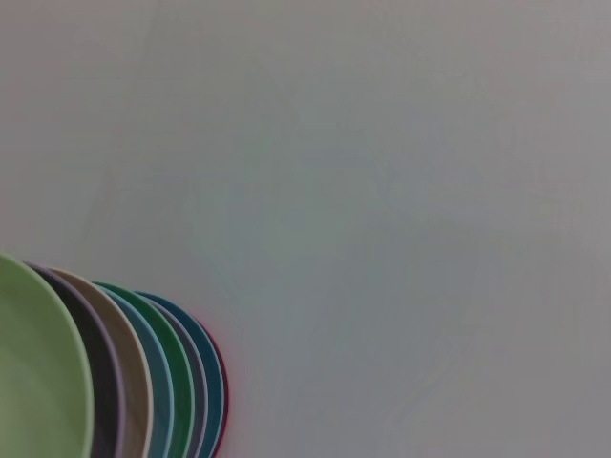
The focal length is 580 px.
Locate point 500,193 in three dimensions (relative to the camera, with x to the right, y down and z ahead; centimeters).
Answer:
(16.1, -3.2, 49.7)

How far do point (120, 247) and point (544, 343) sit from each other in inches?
15.71

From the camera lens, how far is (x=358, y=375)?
0.489m

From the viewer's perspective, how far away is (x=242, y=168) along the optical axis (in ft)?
1.865

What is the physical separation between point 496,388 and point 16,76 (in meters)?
0.607

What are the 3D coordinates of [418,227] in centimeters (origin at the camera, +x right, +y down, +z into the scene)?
(9.4, -0.2, 50.8)

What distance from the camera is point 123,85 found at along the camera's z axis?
2.075 feet

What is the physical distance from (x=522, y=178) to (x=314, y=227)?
18.6 cm

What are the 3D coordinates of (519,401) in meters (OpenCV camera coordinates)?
(0.161, 0.133, 0.452)

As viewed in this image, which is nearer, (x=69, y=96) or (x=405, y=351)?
(x=405, y=351)

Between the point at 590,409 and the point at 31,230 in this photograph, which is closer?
the point at 590,409

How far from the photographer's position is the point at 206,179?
575mm

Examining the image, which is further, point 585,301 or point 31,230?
point 31,230

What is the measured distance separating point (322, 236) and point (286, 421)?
0.538 feet

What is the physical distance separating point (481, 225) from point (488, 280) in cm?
4.7

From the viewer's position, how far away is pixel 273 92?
1.907ft

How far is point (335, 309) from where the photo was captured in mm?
509

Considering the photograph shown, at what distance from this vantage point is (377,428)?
47.3 cm

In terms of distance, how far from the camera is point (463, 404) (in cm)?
46.2

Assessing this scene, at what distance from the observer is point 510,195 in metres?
0.494

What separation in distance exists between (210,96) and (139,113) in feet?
0.266
